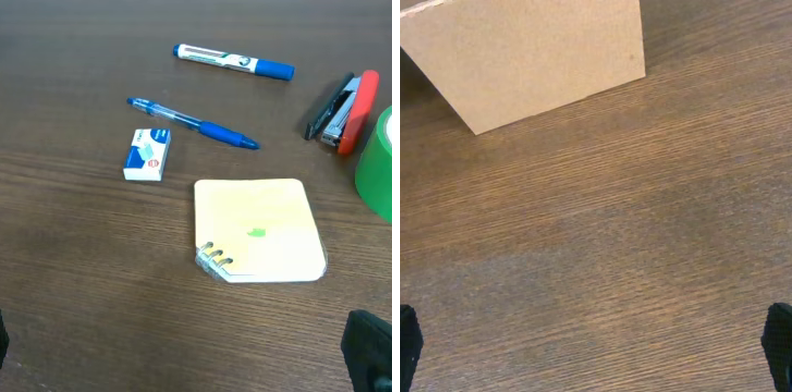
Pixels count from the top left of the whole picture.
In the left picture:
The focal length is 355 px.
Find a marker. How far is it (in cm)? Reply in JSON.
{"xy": [233, 62], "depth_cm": 38.5}
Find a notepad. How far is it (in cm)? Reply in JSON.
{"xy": [259, 231], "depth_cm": 23.9}
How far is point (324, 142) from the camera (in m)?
0.309
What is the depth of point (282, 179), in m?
0.270
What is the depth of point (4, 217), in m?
0.283
